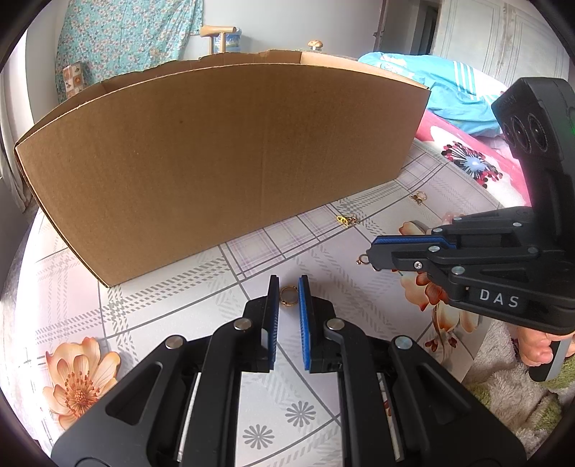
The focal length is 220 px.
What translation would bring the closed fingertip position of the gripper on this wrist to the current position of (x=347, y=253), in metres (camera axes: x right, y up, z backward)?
(0.043, 0.017, -0.024)

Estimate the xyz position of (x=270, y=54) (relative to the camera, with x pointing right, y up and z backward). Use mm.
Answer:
(-26, 253, -246)

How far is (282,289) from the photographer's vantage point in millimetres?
132

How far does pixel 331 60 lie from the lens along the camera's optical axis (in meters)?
0.228

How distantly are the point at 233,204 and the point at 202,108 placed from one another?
63 millimetres

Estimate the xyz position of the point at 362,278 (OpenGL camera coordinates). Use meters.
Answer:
(0.050, -0.034, -0.141)

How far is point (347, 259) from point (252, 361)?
103 mm

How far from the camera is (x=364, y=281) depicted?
140mm

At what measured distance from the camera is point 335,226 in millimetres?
171

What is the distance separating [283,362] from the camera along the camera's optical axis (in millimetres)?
101

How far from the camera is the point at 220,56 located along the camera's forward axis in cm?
21.6

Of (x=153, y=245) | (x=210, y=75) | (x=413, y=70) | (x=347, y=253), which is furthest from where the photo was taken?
(x=413, y=70)

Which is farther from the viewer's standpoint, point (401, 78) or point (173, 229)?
point (401, 78)

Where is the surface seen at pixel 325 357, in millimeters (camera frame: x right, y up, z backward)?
(13, -45, -67)

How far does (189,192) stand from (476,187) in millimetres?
328

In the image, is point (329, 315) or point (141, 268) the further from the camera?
point (141, 268)

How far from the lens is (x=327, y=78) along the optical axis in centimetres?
9.4

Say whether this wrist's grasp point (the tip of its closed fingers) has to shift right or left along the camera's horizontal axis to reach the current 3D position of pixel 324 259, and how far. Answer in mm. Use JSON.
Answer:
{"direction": "right", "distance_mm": 25}

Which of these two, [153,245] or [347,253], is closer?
[153,245]

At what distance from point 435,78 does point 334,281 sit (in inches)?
32.76

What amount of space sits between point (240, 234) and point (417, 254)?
4.61 inches

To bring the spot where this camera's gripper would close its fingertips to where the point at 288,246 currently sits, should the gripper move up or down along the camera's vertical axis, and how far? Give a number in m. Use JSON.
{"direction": "up", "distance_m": 0.022}

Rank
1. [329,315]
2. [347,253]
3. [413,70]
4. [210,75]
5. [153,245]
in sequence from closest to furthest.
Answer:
[210,75]
[329,315]
[153,245]
[347,253]
[413,70]

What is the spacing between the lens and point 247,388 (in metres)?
0.089

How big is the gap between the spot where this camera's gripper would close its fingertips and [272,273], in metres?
0.015

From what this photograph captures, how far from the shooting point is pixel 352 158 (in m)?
0.159

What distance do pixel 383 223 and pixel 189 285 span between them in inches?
6.29
